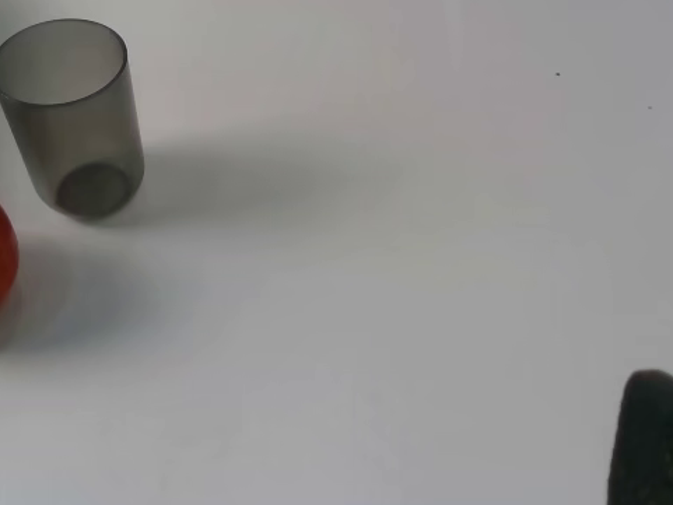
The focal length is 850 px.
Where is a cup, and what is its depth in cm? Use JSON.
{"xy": [60, 74], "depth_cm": 48.6}
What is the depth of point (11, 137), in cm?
54.0
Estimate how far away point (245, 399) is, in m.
0.414
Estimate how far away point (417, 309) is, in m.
0.444
